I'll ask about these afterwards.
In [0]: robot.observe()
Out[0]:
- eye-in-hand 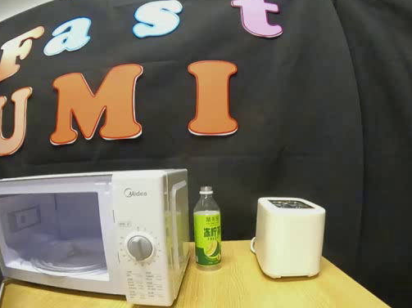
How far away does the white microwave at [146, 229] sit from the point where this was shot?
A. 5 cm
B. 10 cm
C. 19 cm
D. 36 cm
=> D
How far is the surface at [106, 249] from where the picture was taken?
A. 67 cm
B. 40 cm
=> B
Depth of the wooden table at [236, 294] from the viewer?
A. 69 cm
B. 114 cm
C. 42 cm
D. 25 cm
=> C
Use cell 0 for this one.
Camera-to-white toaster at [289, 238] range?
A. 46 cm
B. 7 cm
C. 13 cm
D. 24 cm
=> A
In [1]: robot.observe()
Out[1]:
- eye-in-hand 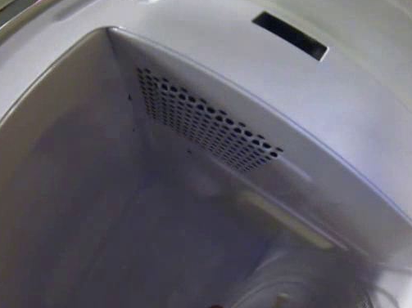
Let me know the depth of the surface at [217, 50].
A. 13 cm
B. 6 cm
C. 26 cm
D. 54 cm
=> B
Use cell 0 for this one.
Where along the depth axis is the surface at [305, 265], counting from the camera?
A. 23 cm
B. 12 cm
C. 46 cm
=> C
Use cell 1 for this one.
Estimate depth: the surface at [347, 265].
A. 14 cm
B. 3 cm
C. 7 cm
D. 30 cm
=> A
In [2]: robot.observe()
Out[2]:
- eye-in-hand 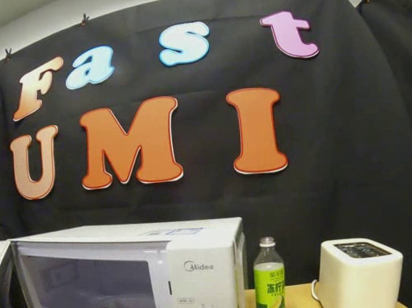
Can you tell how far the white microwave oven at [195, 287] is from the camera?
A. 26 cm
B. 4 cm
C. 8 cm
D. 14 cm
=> A
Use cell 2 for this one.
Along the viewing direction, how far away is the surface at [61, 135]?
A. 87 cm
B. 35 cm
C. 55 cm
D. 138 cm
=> A
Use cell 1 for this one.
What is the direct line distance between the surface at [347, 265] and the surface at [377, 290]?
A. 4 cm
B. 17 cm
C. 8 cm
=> A
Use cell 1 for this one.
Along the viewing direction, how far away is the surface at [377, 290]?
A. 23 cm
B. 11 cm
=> B
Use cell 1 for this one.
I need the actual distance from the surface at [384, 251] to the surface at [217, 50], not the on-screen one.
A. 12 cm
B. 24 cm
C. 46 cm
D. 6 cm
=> A
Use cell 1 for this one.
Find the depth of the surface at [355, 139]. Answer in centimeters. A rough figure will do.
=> 6 cm
